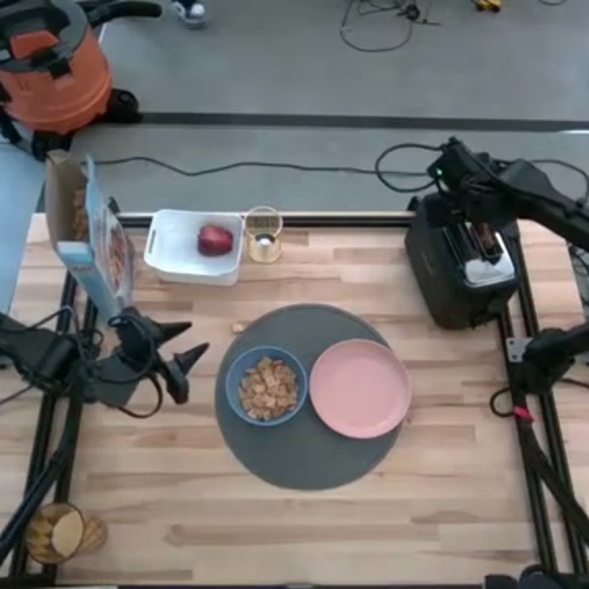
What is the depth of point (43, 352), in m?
0.739
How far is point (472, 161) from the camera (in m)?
0.789
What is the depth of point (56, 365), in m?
0.740
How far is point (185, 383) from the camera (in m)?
0.780
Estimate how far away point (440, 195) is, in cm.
91.8
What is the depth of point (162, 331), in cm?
86.3
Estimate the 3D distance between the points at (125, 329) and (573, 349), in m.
0.716
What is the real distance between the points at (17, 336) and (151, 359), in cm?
19.0
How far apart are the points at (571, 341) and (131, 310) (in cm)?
71.4
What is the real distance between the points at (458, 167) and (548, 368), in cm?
38.9
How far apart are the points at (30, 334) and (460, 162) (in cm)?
68.4
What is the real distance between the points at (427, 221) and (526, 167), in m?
0.218
